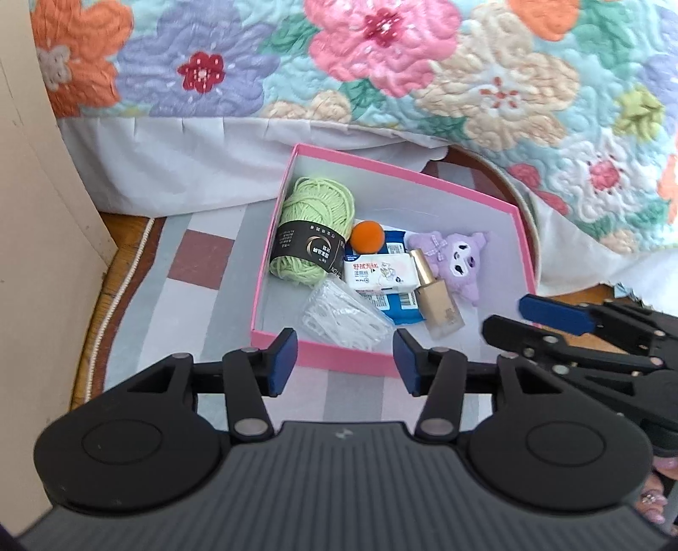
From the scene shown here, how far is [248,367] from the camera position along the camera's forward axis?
87 mm

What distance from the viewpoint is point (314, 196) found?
1.072 ft

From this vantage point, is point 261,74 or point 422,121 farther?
point 422,121

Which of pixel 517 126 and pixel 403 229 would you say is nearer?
pixel 517 126

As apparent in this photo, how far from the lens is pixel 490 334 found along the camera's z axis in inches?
5.88

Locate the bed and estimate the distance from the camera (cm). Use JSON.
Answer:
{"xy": [382, 64], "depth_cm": 28.5}

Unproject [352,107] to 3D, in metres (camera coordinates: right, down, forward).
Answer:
(0.012, -0.174, 0.331)

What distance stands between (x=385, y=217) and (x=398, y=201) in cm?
3.3

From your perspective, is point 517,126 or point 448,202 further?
point 448,202

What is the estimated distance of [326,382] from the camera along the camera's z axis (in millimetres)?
315

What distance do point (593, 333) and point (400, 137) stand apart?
305 millimetres

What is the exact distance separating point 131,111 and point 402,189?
1.031 ft

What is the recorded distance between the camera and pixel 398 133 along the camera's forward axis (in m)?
0.361

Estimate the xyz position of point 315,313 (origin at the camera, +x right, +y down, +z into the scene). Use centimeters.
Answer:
(-2.7, 5.3, 31.4)

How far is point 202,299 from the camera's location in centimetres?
32.3

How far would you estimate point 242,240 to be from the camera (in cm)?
37.1

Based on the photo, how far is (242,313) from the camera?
1.077ft

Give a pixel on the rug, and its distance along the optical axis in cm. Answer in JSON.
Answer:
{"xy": [199, 263], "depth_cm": 34.3}

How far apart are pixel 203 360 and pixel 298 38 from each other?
0.347m
